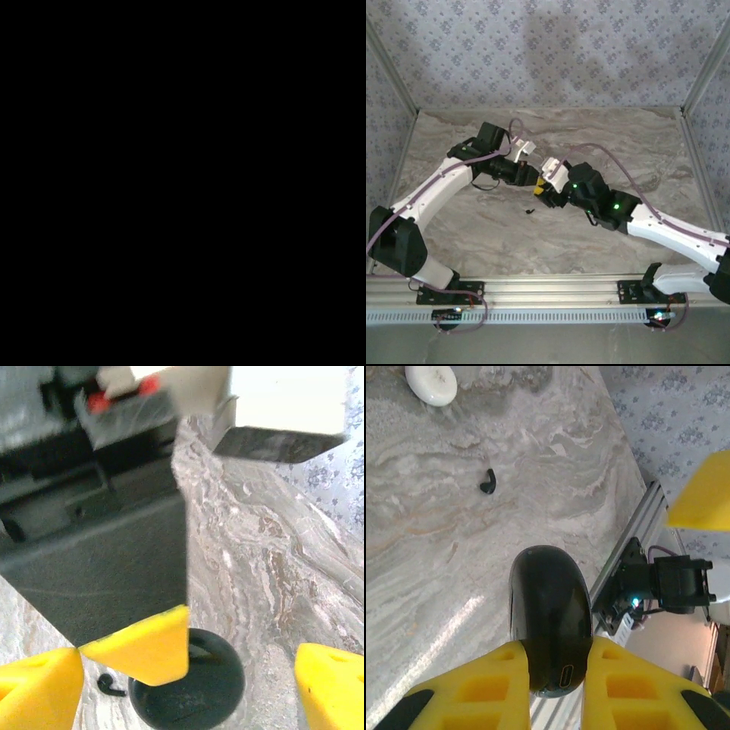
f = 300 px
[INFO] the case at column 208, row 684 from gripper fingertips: 3 centimetres
